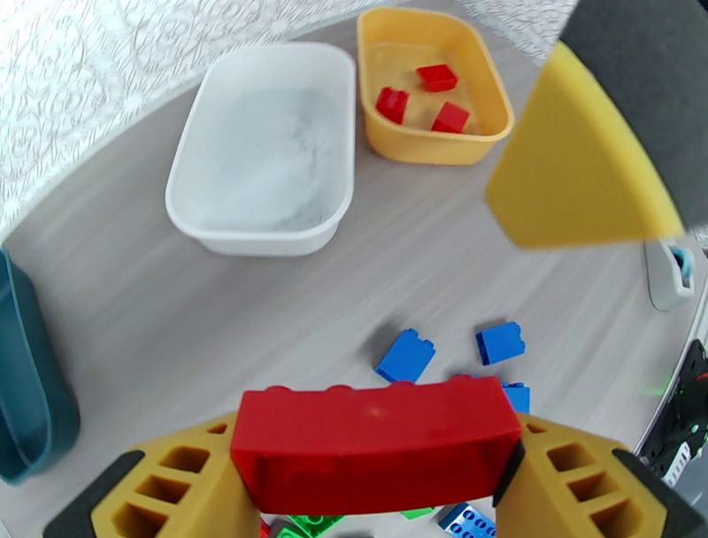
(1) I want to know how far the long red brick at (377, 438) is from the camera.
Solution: around 67 millimetres
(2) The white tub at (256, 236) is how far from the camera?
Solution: around 266 millimetres
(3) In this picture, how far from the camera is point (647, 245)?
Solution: around 391 millimetres
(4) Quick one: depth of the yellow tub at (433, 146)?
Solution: around 342 millimetres
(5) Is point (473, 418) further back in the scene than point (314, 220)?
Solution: no
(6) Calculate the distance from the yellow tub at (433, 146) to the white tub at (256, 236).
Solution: around 188 millimetres
